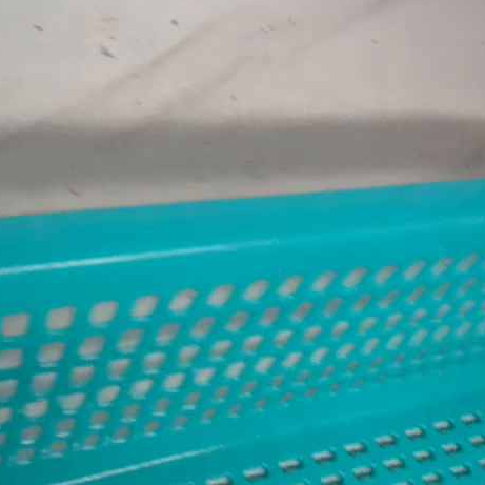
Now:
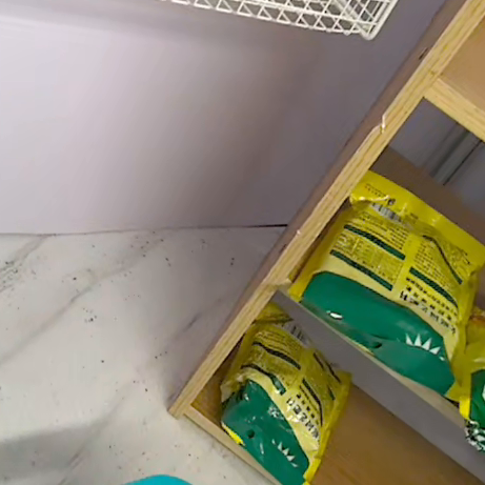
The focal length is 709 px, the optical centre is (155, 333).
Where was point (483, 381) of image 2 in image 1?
out of view
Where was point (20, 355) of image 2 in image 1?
[399, 4]
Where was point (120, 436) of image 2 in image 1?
out of view
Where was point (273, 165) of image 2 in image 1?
out of view
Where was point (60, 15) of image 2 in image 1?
out of view
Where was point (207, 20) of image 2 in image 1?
out of view
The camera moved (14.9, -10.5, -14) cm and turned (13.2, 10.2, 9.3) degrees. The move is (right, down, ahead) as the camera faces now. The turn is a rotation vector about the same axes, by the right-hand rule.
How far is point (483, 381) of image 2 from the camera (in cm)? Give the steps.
Same point in image 1: out of view, so can't triangulate
Estimated depth ≈ 43.3 cm
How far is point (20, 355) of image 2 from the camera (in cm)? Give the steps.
Same point in image 1: (399, 4)
Lens distortion: small, but non-square pixels can throw off triangulation
Estimated depth ≈ 57.6 cm
